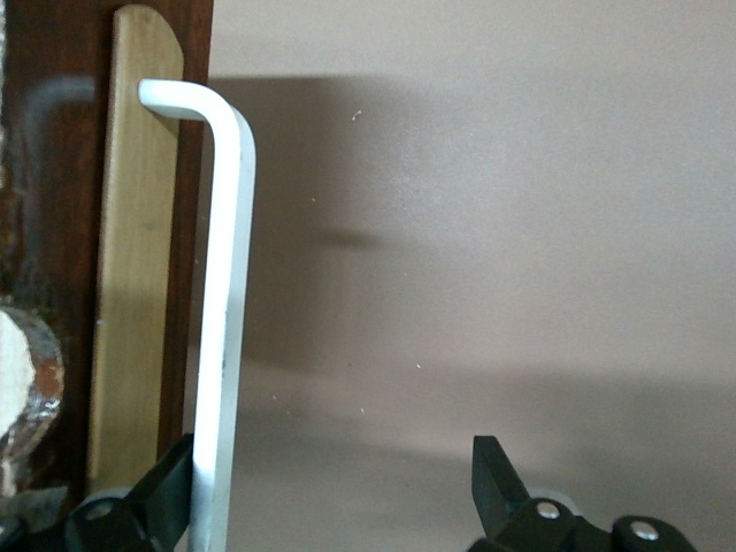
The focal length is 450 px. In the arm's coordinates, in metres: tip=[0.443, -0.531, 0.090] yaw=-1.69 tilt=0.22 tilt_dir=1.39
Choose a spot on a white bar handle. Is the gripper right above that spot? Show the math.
White bar handle: pixel (173, 98)
Going straight down, the gripper lands at: (391, 373)
Gap right in the image ≈ -0.039 m
Gap up in the image ≈ 0.119 m
Image right, in the arm's axes = (cos(yaw), sin(yaw)) = (cos(-1.69), sin(-1.69)) = (-0.119, -0.993)
Image up, in the arm's axes = (-sin(yaw), cos(yaw)) = (0.993, -0.119)
Move = gap right × image right + gap up × image up = -0.039 × (-0.119, -0.993) + 0.119 × (0.993, -0.119) = (0.123, 0.025) m
Goal = tip + move = (0.443, -0.531) + (0.123, 0.025) = (0.566, -0.506) m
Distance to move = √(0.123² + 0.025²) = 0.126 m
Lined up (within 0.02 m)? 0.126 ≥ 0.02, so no
